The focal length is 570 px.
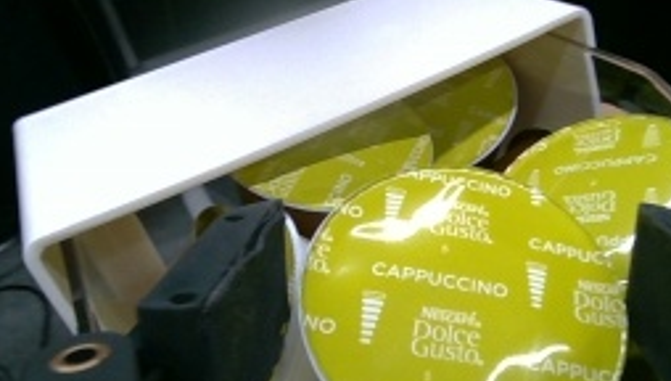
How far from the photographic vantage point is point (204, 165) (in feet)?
0.382

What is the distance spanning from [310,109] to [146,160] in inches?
1.39

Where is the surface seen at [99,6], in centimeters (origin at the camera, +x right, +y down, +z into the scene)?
(-58.4, -45.8, 151.0)

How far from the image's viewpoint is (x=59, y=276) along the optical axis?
4.33 inches

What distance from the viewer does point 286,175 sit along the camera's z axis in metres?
0.129

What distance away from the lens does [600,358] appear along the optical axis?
0.264 ft

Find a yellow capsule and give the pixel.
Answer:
(463, 318)

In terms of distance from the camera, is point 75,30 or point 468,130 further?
point 75,30

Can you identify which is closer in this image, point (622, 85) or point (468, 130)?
point (622, 85)

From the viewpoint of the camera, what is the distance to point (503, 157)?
0.554 ft

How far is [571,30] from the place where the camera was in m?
0.146

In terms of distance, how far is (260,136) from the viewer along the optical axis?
12.1cm

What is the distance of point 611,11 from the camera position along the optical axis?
117.9cm

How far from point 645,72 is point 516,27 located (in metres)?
0.033

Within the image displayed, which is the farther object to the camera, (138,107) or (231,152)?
(138,107)

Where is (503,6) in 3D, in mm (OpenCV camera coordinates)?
(45, -50, 151)

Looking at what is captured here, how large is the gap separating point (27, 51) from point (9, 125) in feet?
0.768

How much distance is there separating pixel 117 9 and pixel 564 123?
1678 millimetres
